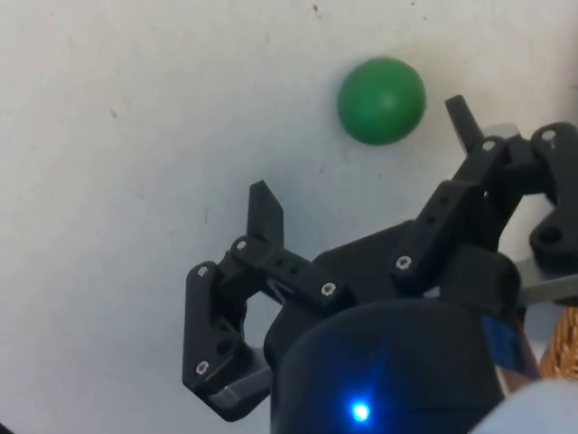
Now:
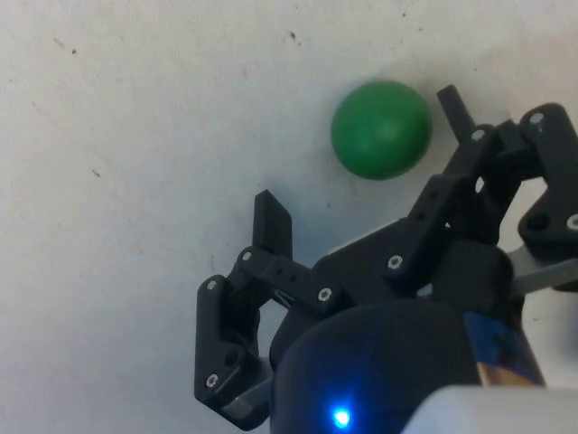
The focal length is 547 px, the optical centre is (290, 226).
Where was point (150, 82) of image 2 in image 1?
[181, 35]
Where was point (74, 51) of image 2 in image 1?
out of view
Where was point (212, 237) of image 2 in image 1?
[214, 188]
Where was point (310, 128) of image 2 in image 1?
[317, 96]
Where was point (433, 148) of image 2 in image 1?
[422, 127]
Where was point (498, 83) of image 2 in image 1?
[484, 75]
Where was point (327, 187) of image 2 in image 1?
[324, 152]
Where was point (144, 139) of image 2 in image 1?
[166, 88]
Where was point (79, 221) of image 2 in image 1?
[92, 158]
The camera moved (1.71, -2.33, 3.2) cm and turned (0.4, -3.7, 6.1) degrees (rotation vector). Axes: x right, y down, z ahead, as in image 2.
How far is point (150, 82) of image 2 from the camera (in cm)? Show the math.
Match in image 1: (181, 35)
Lens distortion: small
Corrected for the turn = (181, 35) rotated by (-0.4, 3.7, -6.1) degrees = (198, 52)
Shift in x = 198 - 150 = 48 px
Pixels from centre = 198 - 290 = -92 px
Depth = (focal length * move right - pixels from centre * move ahead) / shift = (547 * 1.71 - (-92) * 3.2) / 48 = (935.37 - (-294.4)) / 48 = 1229.77 / 48 = 25.6 cm
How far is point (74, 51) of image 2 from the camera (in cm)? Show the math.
Match in image 1: out of view, so can't triangulate
Depth by eye: about 24.5 cm
